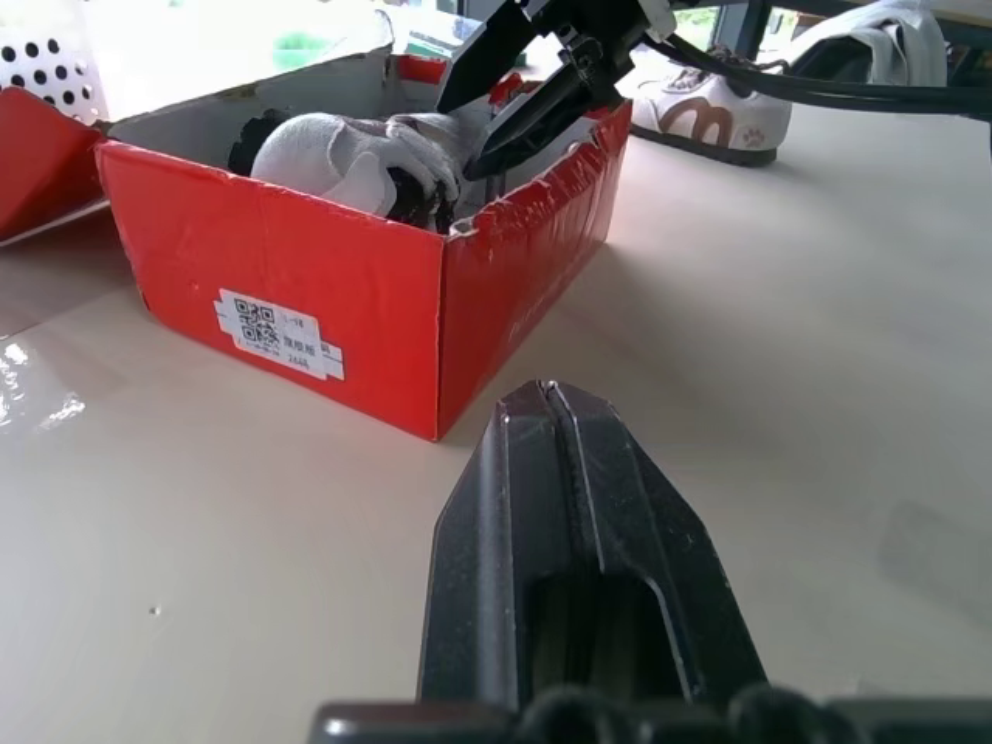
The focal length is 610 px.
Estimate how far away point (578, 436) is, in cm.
7.3
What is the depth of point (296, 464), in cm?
19.1
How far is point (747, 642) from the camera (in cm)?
5.9
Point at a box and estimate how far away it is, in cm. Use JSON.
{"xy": [388, 316], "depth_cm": 18.0}
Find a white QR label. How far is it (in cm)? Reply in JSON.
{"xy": [281, 334], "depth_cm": 20.5}
